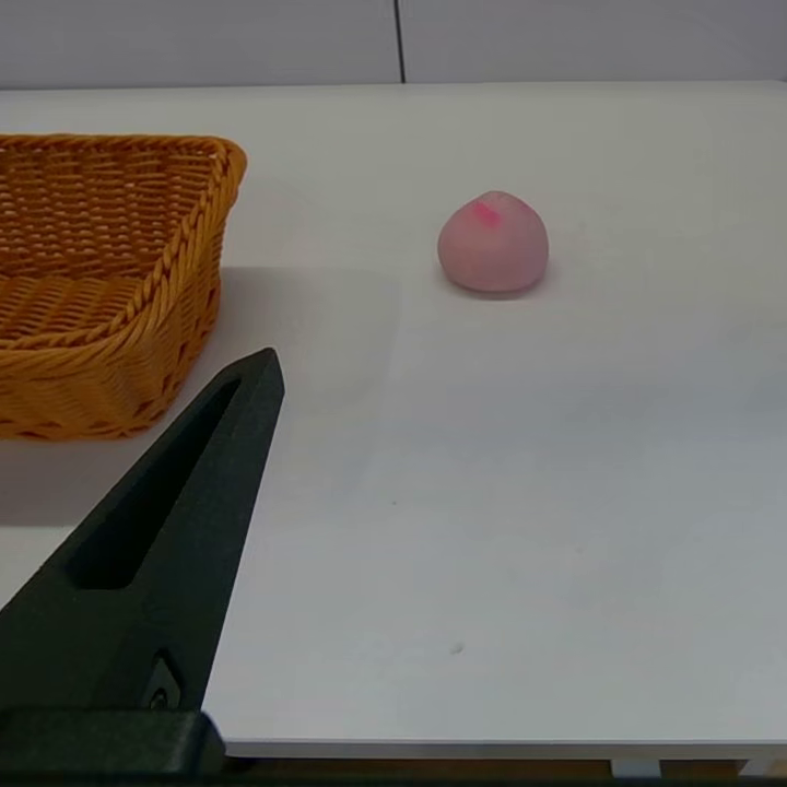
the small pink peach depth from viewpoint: 39.4 cm
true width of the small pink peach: 6.5 cm
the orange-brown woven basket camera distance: 44.3 cm
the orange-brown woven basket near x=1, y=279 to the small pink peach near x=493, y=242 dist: 31.5 cm
